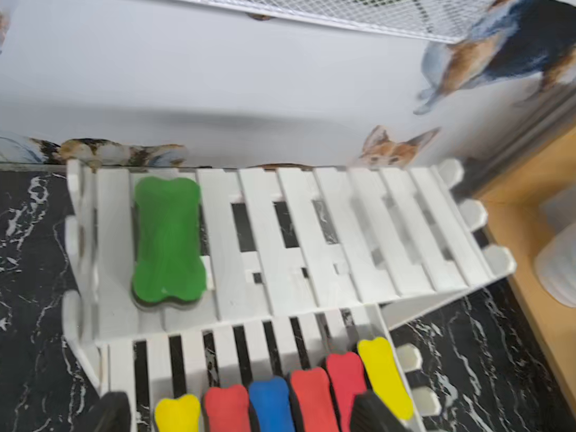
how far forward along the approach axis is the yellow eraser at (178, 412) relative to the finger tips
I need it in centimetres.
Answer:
About 11.8 centimetres
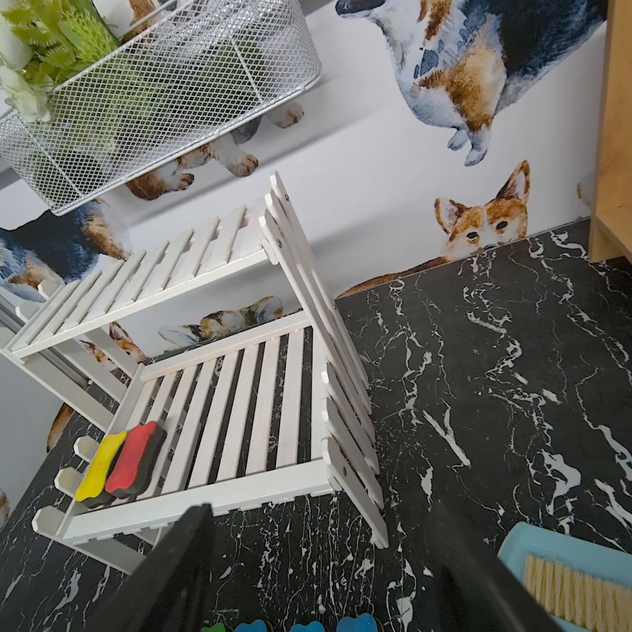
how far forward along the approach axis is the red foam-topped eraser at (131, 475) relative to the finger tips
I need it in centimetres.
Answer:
About 18.4 centimetres
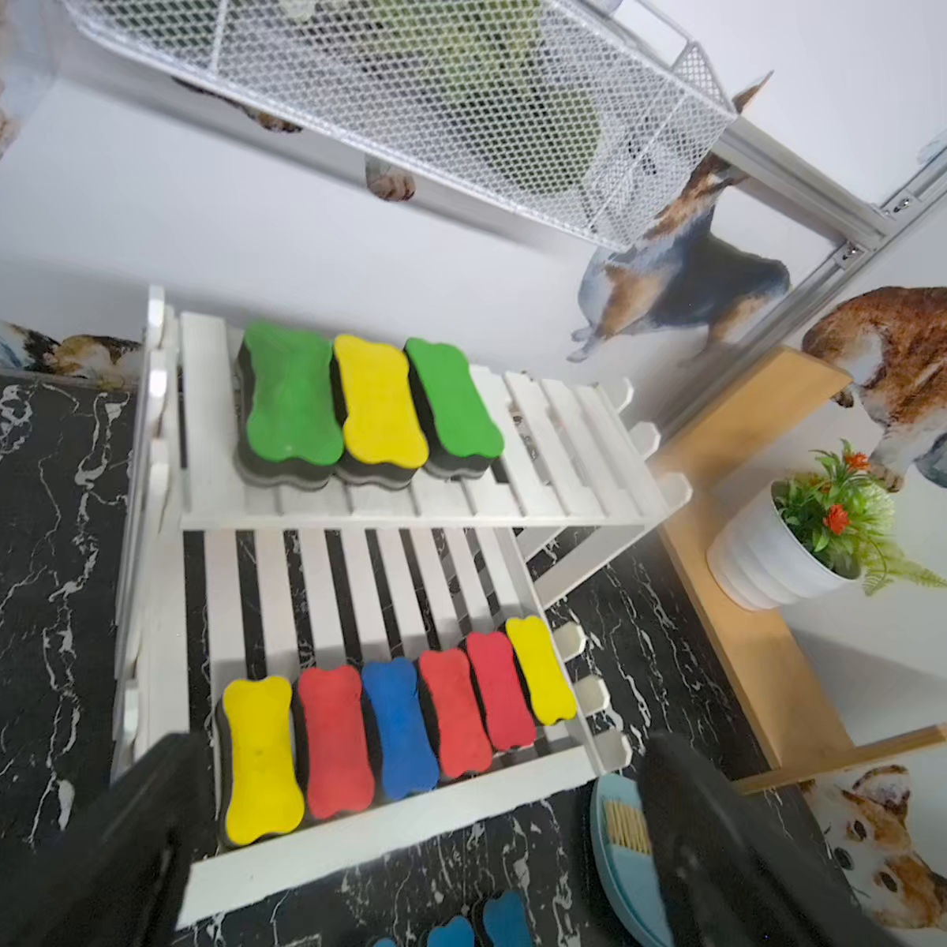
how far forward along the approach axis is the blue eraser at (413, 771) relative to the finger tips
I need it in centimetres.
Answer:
About 12.8 centimetres
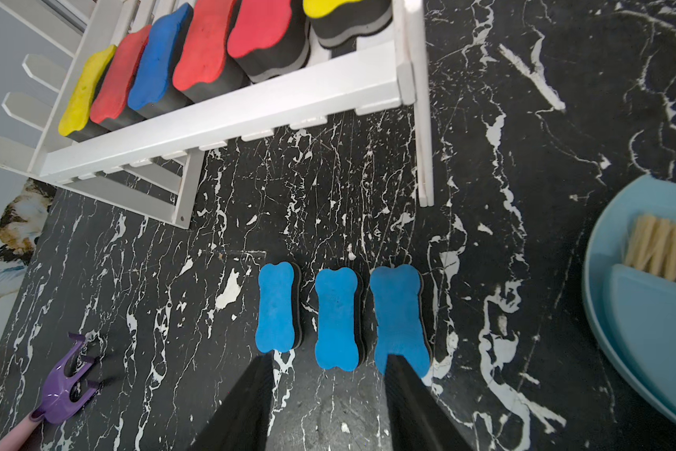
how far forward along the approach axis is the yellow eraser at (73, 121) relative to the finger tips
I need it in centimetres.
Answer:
About 13.2 centimetres
